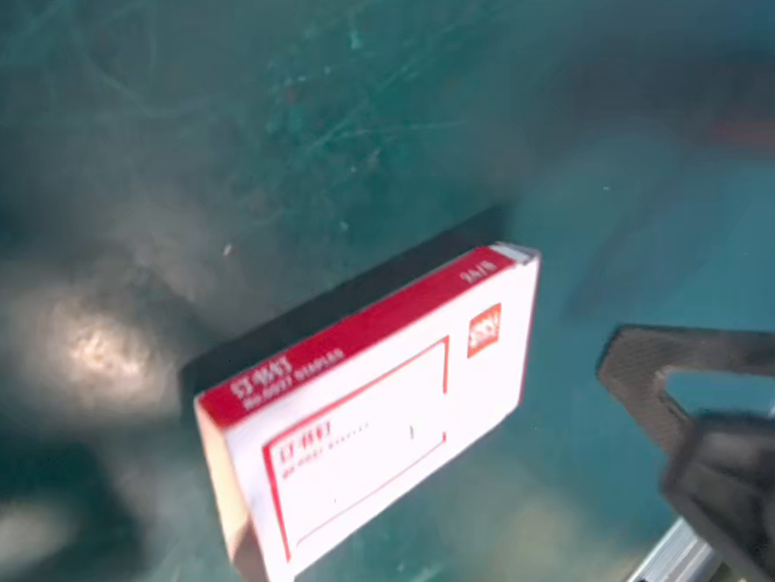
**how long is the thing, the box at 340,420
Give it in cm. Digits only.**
7.3

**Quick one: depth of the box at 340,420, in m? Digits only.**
0.098

